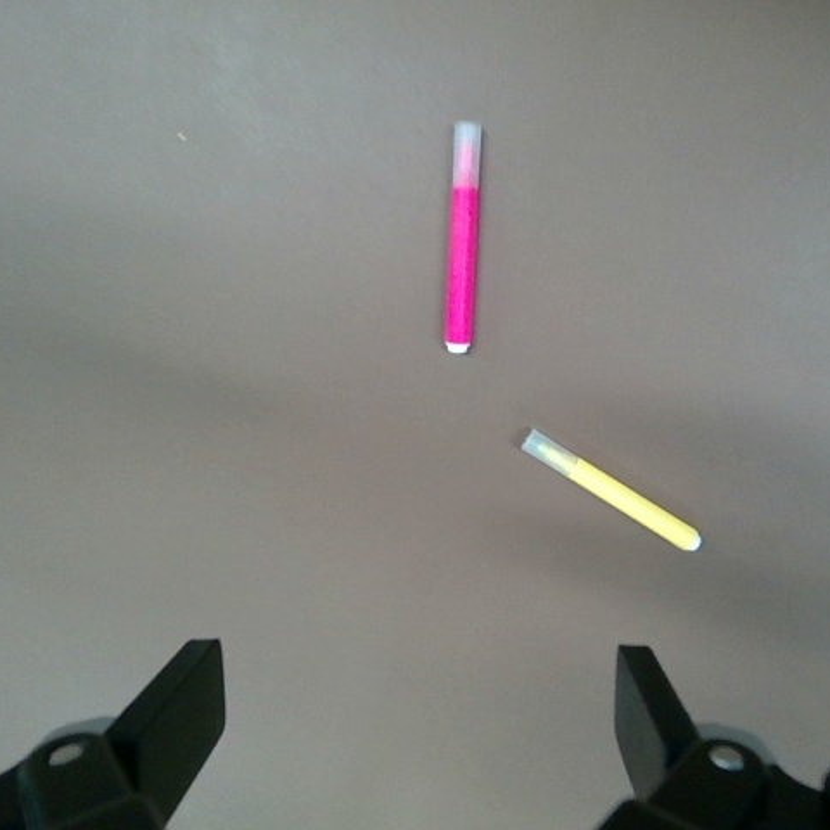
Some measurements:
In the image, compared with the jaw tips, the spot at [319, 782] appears lower.
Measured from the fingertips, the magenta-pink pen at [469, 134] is 12.3 inches away.
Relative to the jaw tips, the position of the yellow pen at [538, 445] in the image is higher.
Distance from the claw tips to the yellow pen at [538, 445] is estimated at 10.9 inches.
